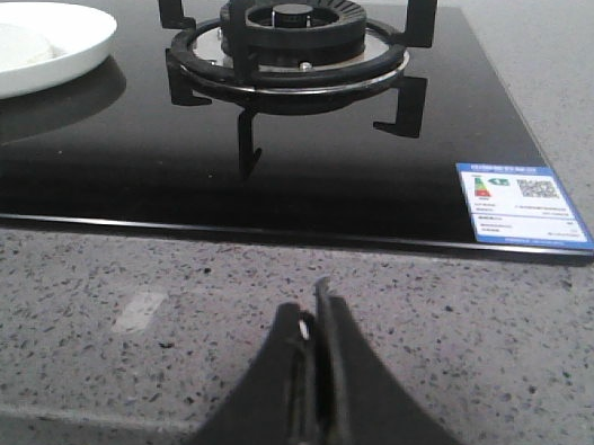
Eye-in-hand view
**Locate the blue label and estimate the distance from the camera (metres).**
522,202, 0.249 m

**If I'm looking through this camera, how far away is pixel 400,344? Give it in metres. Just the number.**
0.190

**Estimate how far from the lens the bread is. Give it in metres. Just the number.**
not in this picture

